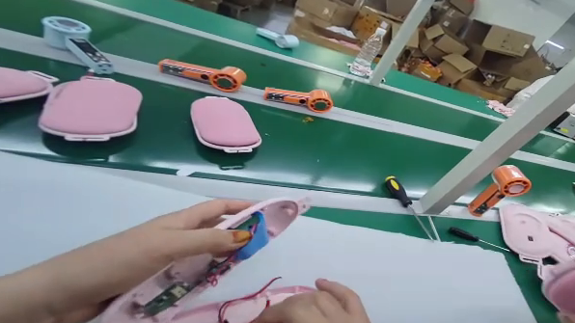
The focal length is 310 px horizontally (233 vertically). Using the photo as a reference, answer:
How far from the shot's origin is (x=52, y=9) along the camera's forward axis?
0.921 m

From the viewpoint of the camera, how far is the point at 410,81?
5.073ft

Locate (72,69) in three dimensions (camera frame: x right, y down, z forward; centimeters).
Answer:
(-39.2, -24.5, 76.9)

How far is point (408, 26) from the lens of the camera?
0.882 m

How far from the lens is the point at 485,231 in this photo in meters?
0.571

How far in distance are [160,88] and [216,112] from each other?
7.06 inches

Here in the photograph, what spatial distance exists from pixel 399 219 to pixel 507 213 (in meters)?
0.274

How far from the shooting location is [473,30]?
10.042 ft

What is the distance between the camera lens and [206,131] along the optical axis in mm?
585

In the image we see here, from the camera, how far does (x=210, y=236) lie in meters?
0.270

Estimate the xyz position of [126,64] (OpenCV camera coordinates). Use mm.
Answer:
(-295, -257, 733)

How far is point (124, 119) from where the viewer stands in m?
0.577

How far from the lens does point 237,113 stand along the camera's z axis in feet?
2.073

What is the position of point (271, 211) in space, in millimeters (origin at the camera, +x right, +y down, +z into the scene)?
(-12, 70, 357)
